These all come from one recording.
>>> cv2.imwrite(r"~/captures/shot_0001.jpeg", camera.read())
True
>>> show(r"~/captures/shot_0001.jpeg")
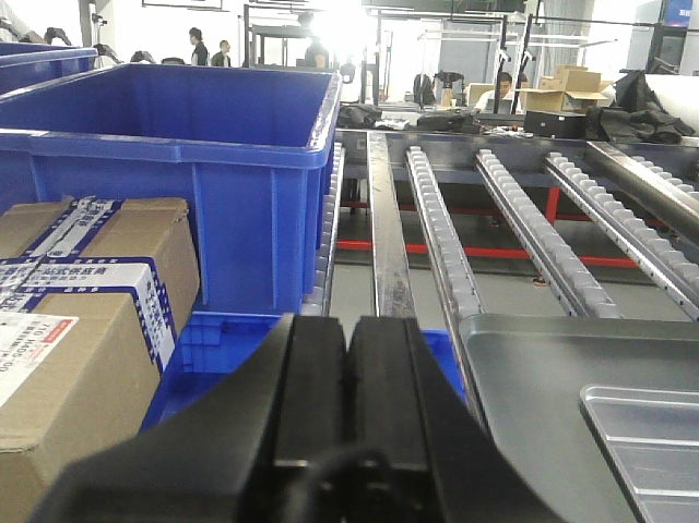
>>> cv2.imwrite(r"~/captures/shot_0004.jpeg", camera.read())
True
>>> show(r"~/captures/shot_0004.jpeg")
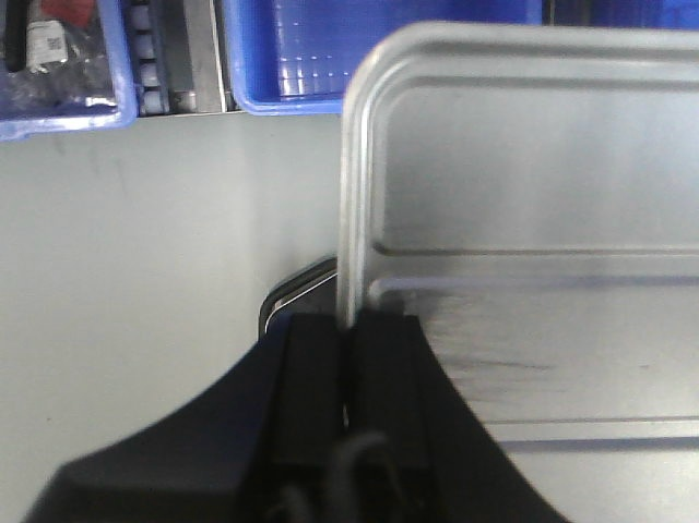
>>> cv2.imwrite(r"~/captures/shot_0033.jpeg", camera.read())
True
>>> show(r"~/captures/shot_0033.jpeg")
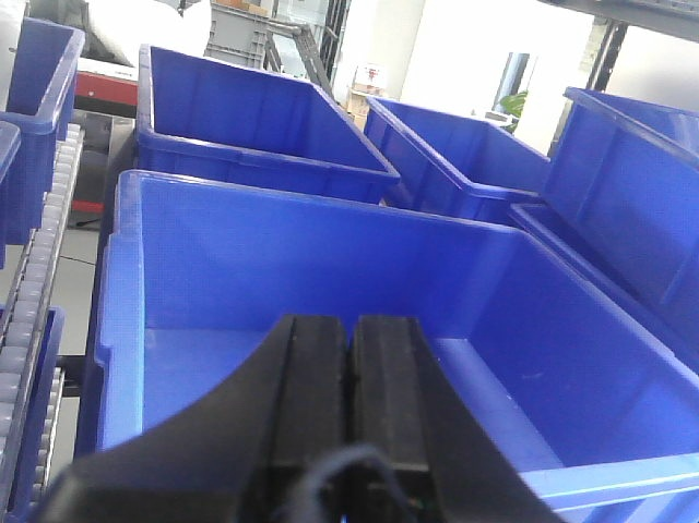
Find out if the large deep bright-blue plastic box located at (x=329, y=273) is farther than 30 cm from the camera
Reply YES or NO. YES
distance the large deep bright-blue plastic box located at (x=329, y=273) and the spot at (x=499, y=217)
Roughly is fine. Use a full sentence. The distance from the large deep bright-blue plastic box located at (x=329, y=273) to the spot at (x=499, y=217) is 30 cm.
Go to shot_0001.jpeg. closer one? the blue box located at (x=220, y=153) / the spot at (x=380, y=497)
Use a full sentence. Of the blue box located at (x=220, y=153) and the spot at (x=380, y=497), the one in front from the camera's view is the spot at (x=380, y=497).
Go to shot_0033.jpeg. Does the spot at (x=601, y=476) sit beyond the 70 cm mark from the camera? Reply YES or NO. NO
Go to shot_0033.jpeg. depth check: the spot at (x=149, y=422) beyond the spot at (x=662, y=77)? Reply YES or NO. NO
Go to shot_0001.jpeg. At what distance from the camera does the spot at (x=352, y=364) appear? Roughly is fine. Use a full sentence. The spot at (x=352, y=364) is at a depth of 10 cm.
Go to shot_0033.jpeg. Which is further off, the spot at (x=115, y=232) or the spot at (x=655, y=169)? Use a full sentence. Between the spot at (x=115, y=232) and the spot at (x=655, y=169), the more distant from the lens is the spot at (x=655, y=169).
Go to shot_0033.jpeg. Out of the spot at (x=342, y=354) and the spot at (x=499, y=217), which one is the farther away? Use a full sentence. Comparing how far the spot at (x=342, y=354) and the spot at (x=499, y=217) are from the camera, the farther is the spot at (x=499, y=217).
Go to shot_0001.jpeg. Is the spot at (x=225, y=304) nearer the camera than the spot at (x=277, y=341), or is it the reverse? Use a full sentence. Measured from the camera, the closer of the spot at (x=225, y=304) and the spot at (x=277, y=341) is the spot at (x=277, y=341).
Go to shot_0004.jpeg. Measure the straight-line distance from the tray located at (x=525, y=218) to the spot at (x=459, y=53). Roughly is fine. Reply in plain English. Straight-line distance, the tray located at (x=525, y=218) to the spot at (x=459, y=53): 4 cm.
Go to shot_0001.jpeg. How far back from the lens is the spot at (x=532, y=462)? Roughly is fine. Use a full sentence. The distance between the lens and the spot at (x=532, y=462) is 35 cm.
